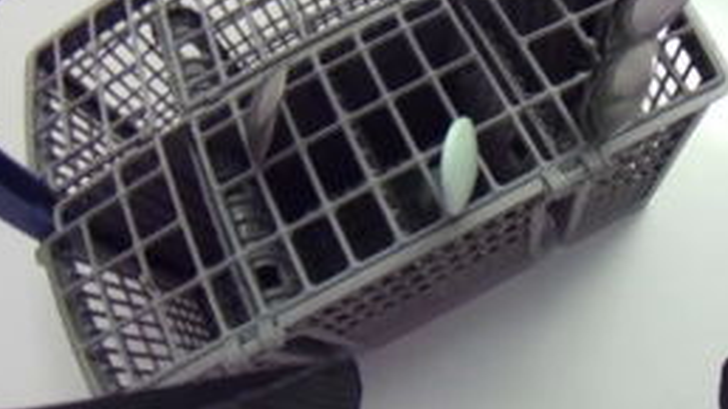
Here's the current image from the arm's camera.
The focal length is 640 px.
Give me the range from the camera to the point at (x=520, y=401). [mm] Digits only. 262
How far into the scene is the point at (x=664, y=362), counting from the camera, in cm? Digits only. 25.0
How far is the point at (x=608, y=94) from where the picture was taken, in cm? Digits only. 15.4
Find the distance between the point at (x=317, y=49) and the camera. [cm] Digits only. 19.4
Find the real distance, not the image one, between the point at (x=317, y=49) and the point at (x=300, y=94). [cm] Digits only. 1.5
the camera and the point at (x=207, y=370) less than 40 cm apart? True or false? True.
